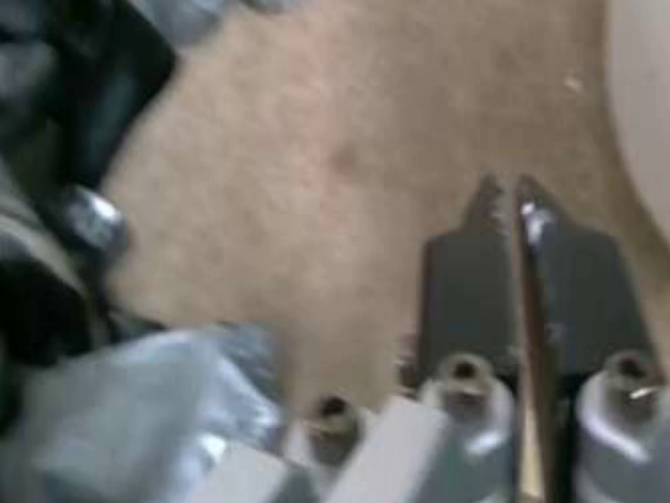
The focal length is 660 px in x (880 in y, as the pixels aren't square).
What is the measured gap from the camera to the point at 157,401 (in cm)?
29.6

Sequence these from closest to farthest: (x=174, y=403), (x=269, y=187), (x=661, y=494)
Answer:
(x=661, y=494), (x=174, y=403), (x=269, y=187)

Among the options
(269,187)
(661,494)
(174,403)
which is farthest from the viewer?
(269,187)

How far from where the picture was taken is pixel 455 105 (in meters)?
0.339

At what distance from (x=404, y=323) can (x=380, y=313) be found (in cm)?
1.2

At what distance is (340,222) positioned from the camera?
1.116 ft

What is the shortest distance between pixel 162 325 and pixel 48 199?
82 mm

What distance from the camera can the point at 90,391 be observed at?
11.33 inches

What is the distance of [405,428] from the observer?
0.087m

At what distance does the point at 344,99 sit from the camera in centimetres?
35.8

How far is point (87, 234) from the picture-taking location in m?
0.370

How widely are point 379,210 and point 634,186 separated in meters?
0.128

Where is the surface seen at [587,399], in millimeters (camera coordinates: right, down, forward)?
(38, 17, 95)

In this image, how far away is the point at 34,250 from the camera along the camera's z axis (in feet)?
1.004

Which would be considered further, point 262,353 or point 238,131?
point 238,131

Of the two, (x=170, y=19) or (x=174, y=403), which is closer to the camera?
(x=174, y=403)

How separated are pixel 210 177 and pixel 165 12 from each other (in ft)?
0.296

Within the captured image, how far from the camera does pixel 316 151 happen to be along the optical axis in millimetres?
355

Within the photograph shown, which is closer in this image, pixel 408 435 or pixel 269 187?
pixel 408 435

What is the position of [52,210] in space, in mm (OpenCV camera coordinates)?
(-145, -17, 370)

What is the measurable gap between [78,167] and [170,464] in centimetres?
14.7

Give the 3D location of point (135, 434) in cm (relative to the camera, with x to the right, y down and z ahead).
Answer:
(-8.2, 5.7, 29.6)

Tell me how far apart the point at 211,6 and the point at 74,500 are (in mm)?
214
